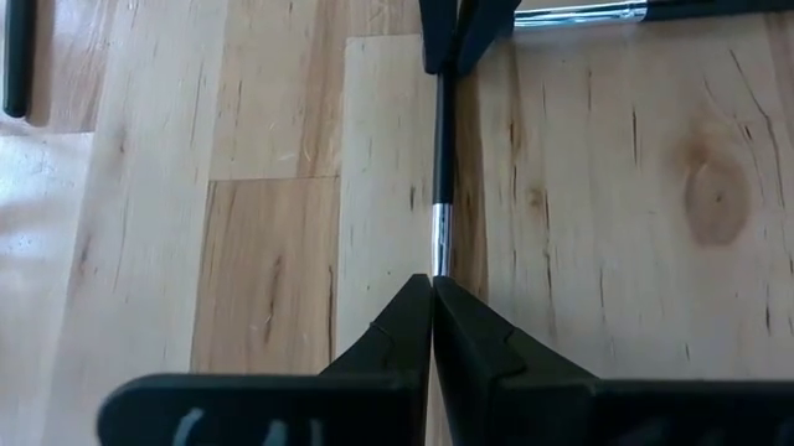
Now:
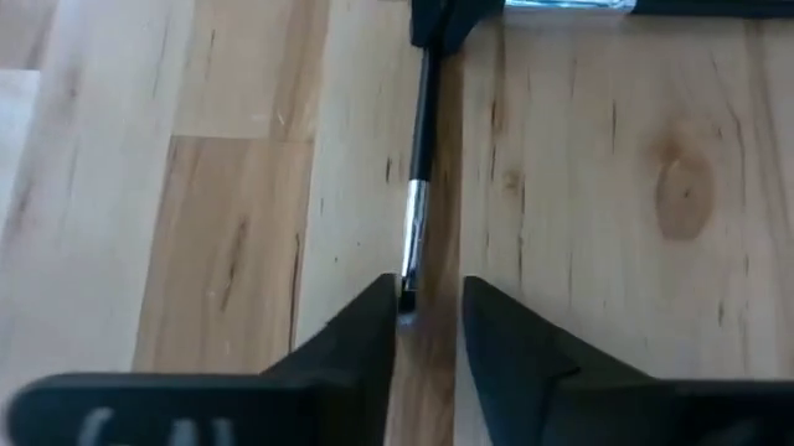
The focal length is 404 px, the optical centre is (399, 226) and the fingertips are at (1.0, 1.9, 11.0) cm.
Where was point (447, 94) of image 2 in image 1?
[464, 117]
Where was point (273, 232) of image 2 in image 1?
[307, 265]
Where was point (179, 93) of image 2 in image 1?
[213, 141]
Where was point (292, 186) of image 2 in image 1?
[322, 220]
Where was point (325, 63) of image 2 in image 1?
[345, 100]
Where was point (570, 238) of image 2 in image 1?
[597, 251]
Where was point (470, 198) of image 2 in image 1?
[494, 219]
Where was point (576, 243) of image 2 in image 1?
[604, 256]
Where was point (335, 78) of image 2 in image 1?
[356, 113]
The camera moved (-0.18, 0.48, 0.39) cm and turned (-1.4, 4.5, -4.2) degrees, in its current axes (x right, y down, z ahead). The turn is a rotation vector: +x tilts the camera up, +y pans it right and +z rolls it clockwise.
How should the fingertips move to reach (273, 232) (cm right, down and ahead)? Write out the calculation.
In image 1: (307, 265)
Lens distortion: small
Corrected for the turn = (307, 265) rotated by (1.4, -4.5, 4.2) degrees = (271, 248)
Disparity in y = 248 - 232 = 16 px
Pixels from centre = 248 - 226 = 22 px
Depth = (focal length * move down - pixels from centre * move ahead) / disparity = (404 * 0.48 - 22 * 0.39) / 16 = (193.92 - 8.58) / 16 = 185.34 / 16 = 11.6 cm
Right of the camera = (x - centre x) * depth / focal length = (273 - 399) * 11.6 / 404 = -3.6 cm
Down from the camera = (y - centre y) * depth / focal length = (232 - 226) * 11.6 / 404 = 0.2 cm
Offset = (right, down, depth) - fingertips = (-3.6, 0.2, 11.6) - (1.0, 1.9, 11.0) = (-4.6, -1.7, 0.6) cm
Is that point where the fingertips would close? maybe
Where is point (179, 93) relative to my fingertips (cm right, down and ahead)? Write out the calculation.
In image 1: (213, 141)
Lens distortion: small
Corrected for the turn = (213, 141) rotated by (1.4, -4.5, 4.2) degrees = (179, 112)
Disparity in y = 112 - 93 = 19 px
Pixels from centre = 112 - 226 = -114 px
Depth = (focal length * move down - pixels from centre * move ahead) / disparity = (404 * 0.48 - (-114) * 0.39) / 19 = (193.92 - (-44.46)) / 19 = 238.38 / 19 = 12.5 cm
Right of the camera = (x - centre x) * depth / focal length = (179 - 399) * 12.5 / 404 = -6.8 cm
Down from the camera = (y - centre y) * depth / focal length = (93 - 226) * 12.5 / 404 = -4.1 cm
Offset = (right, down, depth) - fingertips = (-6.8, -4.1, 12.5) - (1.0, 1.9, 11.0) = (-7.8, -6.0, 1.5) cm
Is that point where the fingertips would close? no
